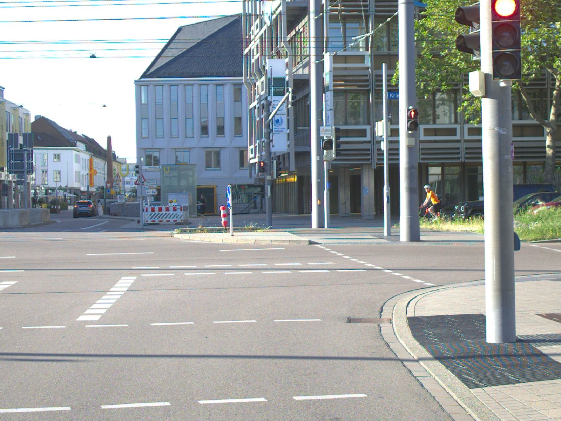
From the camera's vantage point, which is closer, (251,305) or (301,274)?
(251,305)

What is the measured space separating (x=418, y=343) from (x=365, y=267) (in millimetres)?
10649

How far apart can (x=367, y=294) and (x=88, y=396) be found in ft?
28.7

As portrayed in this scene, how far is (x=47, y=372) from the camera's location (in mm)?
9788

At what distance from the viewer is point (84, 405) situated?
8.45 metres

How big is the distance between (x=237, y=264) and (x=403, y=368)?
12.9 meters

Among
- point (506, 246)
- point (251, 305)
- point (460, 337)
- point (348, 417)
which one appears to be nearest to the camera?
point (348, 417)

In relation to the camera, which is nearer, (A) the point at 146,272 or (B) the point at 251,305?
(B) the point at 251,305

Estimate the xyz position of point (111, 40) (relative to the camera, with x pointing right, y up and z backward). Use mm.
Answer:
(-4796, 4792, -33968)

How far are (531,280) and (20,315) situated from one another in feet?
28.6

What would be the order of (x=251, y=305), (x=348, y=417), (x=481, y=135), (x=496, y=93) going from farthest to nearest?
(x=481, y=135)
(x=496, y=93)
(x=251, y=305)
(x=348, y=417)

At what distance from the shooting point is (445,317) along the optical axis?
13.9 m

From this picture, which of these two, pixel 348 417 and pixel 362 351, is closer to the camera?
pixel 348 417

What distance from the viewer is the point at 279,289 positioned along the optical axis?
58.3 ft

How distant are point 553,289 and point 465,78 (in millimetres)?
42636

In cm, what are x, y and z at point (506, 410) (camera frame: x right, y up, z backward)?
(155, -136, -826)

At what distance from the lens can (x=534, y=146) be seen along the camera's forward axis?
67844 mm

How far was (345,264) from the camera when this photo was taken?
75.4 ft

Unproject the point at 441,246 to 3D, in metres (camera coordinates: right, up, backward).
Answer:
(3.68, -0.82, -27.63)

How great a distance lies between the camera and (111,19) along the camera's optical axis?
3679 centimetres

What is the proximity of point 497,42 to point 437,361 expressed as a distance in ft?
163

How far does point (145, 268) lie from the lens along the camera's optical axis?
22168 mm

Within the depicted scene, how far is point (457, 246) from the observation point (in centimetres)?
2774
